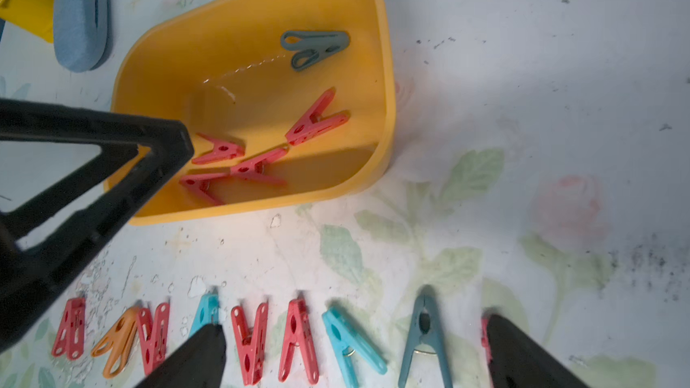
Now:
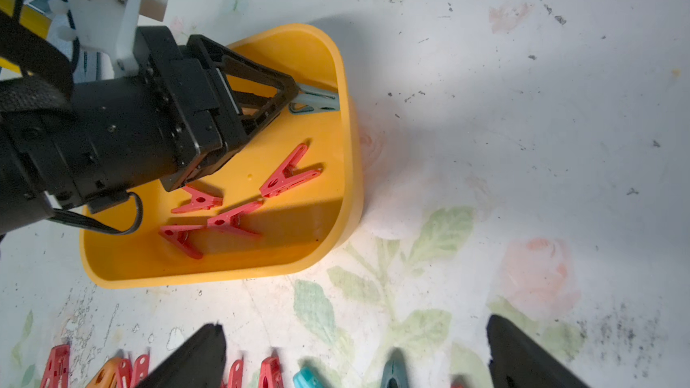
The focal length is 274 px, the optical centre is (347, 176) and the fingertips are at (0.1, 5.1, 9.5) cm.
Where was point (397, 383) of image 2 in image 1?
[429, 315]
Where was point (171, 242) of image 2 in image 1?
[192, 191]
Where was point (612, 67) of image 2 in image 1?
[647, 8]
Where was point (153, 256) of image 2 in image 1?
[172, 203]
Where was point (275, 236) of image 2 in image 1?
[301, 182]
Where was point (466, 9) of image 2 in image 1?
out of view
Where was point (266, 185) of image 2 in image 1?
[292, 132]
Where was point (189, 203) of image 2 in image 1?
[210, 153]
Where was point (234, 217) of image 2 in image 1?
[258, 164]
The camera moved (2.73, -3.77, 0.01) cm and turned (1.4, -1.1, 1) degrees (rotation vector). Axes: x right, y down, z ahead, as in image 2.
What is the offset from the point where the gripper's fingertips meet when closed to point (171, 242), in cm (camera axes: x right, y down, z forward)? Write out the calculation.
Same point in image 1: (192, 191)
Lens distortion: small, but non-square pixels can throw off triangulation
Depth by eye ≈ 26.7 cm
Right of the camera ≈ -17.2 cm
Down from the camera ≈ 6.0 cm
Offset = (right, down, depth) - fingertips = (-17.2, 6.0, 26.7) - (0.1, 5.1, 9.5) = (-17.3, 0.9, 17.2) cm
Between the fingers? no
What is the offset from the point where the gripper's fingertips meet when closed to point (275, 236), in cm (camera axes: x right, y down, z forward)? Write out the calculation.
Same point in image 1: (301, 182)
Lens distortion: small, but non-square pixels can throw off triangulation
Depth by eye ≈ 24.6 cm
Right of the camera ≈ -6.5 cm
Down from the camera ≈ 5.0 cm
Offset = (right, down, depth) - fingertips = (-6.5, 5.0, 24.6) - (0.1, 5.1, 9.5) = (-6.6, -0.1, 15.1) cm
Between the fingers? no
